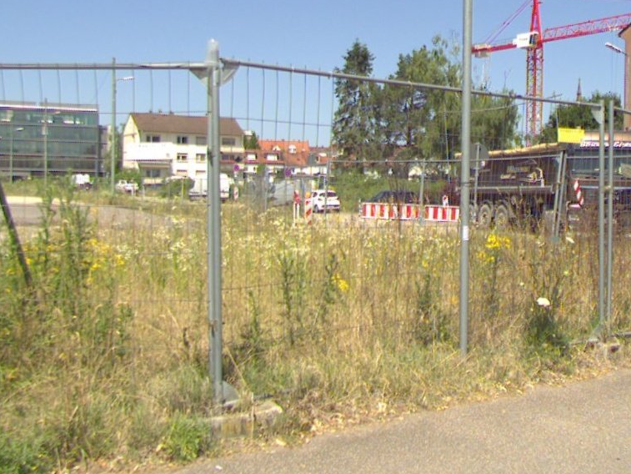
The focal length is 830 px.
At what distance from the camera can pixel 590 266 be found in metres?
6.65

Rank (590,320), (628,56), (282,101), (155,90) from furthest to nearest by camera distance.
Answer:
(628,56), (590,320), (282,101), (155,90)

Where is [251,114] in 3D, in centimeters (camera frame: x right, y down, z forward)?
(-35, -66, 465)

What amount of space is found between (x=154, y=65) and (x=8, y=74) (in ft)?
2.58

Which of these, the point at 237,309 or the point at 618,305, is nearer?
the point at 237,309

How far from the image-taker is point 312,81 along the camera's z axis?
4835 millimetres

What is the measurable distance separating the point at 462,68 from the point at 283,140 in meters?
62.1

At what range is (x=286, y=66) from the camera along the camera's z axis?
15.3 feet

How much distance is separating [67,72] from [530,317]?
3768 millimetres

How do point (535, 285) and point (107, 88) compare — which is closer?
point (535, 285)

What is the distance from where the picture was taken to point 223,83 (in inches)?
175

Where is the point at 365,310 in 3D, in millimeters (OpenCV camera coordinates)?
(363, 493, 5877)

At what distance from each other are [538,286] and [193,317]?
301cm

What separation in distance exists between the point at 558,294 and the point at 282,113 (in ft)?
10.1

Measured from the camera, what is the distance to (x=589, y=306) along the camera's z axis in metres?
6.70

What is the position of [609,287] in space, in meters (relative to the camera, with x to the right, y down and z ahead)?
(2.41, 0.39, 6.65)

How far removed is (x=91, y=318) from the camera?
506 cm

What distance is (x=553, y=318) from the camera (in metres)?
6.25

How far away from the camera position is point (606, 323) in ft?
21.6

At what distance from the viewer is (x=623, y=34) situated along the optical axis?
135 feet

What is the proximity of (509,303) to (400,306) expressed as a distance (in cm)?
75

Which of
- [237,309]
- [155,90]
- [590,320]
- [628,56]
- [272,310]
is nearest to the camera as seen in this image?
[155,90]
